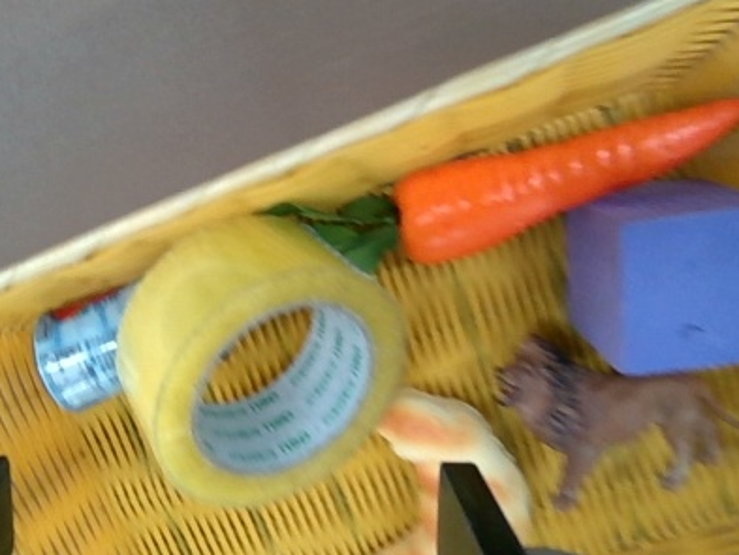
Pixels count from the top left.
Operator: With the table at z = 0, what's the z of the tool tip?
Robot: The drop is 19.2 cm.
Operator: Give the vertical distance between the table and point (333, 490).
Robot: Its height is 0.0 cm.
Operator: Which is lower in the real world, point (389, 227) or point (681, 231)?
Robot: It's point (389, 227).
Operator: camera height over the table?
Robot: It's 33.7 cm up.
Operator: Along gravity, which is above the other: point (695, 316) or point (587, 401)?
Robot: Point (695, 316) is higher.
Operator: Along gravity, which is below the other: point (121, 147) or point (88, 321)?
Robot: Point (121, 147) is lower.
